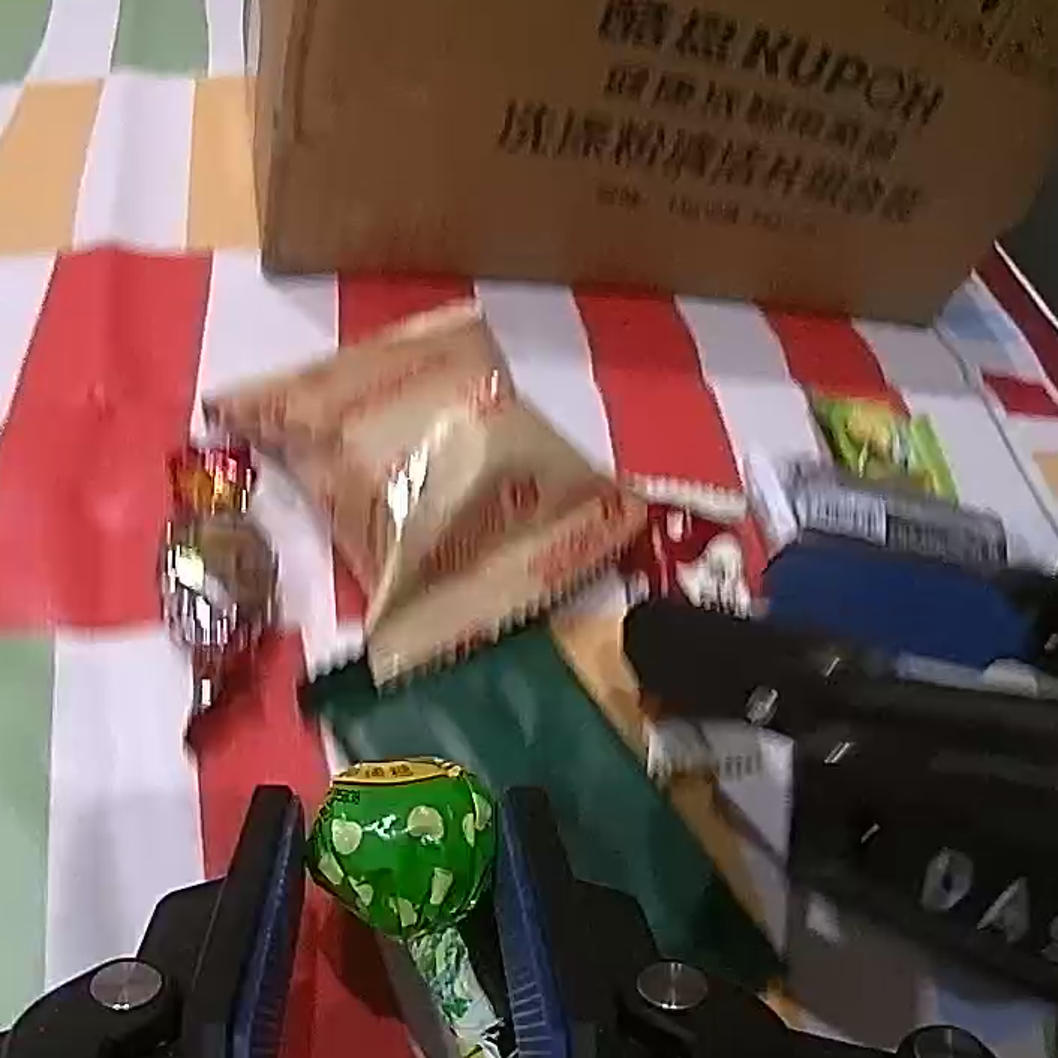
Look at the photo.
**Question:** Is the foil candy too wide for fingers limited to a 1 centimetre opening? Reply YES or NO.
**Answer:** YES

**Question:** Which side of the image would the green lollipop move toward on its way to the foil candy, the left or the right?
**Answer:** left

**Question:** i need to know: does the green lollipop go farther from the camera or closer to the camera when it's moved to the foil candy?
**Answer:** farther

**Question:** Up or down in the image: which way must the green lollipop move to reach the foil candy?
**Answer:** up

